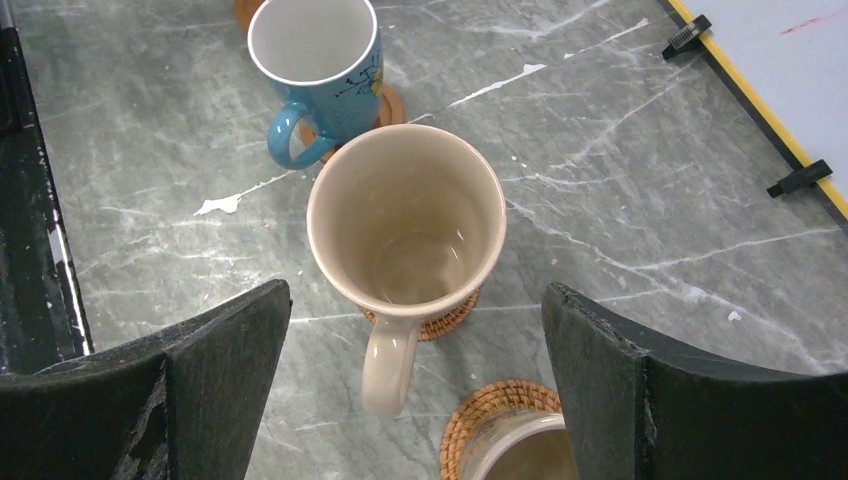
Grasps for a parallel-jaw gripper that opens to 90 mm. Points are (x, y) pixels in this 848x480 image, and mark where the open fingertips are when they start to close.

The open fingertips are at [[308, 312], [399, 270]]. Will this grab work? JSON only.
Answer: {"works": true}

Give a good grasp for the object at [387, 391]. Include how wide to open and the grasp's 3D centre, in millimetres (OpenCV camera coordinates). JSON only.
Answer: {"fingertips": [[338, 313], [511, 266]], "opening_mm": 90, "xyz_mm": [-3, 26, 218]}

